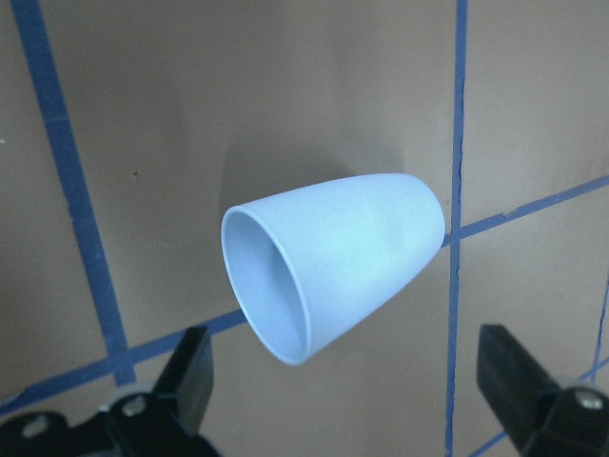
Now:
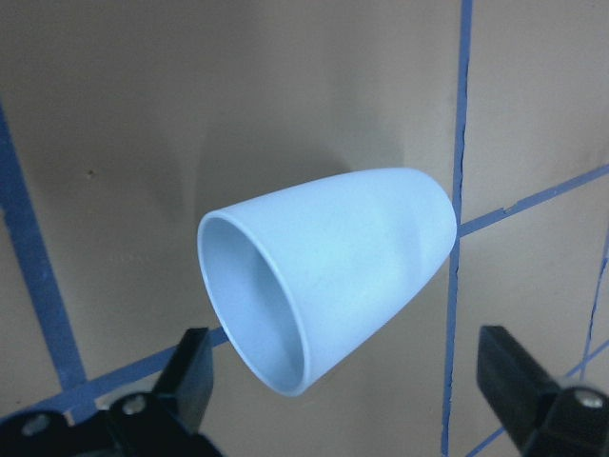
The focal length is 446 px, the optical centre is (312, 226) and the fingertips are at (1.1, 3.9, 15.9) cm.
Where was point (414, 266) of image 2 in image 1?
[404, 257]
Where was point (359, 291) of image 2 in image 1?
[355, 276]
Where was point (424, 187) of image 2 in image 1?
[417, 190]
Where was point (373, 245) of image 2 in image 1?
[368, 238]
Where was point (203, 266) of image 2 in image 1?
[225, 253]
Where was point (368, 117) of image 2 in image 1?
[371, 128]
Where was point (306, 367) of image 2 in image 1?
[308, 340]
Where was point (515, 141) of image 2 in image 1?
[513, 151]
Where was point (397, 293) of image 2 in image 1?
[388, 280]
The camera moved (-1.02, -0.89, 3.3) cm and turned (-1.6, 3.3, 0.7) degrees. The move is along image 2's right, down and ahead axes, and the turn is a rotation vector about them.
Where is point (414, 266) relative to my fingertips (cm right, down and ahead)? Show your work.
Same point in image 1: (404, 257)
Lens distortion: small
With the camera's turn undone = (404, 257) rotated by (1.6, -3.3, -0.7) degrees = (378, 243)
Shift in x = 378 − 414 = -36 px
Pixels from centre = 378 − 312 = 66 px
Depth = (focal length × move right − pixels from centre × move ahead) / shift = (446 × (-1.02) − 66 × 3.3) / (-36) = (-454.92 − 217.8) / (-36) = -672.72 / (-36) = 18.7 cm
Right of the camera = (x − centre x) × depth / focal length = (414 − 312) × 18.7 / 446 = 4.3 cm
Down from the camera = (y − centre y) × depth / focal length = (266 − 226) × 18.7 / 446 = 1.7 cm
Offset = (right, down, depth) − fingertips = (4.3, 1.7, 18.7) − (1.1, 3.9, 15.9) = (3.2, -2.2, 2.8) cm
Would the fingertips close on that exact spot? no
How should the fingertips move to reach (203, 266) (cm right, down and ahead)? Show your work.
Same point in image 1: (225, 253)
Lens distortion: small
With the camera's turn undone = (225, 253) rotated by (1.6, -3.3, -0.7) degrees = (198, 242)
Shift in y = 242 − 266 = -24 px
Pixels from centre = 242 − 226 = 16 px
Depth = (focal length × move down − pixels from centre × move ahead) / shift = (446 × (-0.89) − 16 × 3.3) / (-24) = (-396.94 − 52.8) / (-24) = -449.74 / (-24) = 18.7 cm
Right of the camera = (x − centre x) × depth / focal length = (203 − 312) × 18.7 / 446 = -4.6 cm
Down from the camera = (y − centre y) × depth / focal length = (266 − 226) × 18.7 / 446 = 1.7 cm
Offset = (right, down, depth) − fingertips = (-4.6, 1.7, 18.7) − (1.1, 3.9, 15.9) = (-5.7, -2.2, 2.8) cm
Would the fingertips close on that exact spot? no
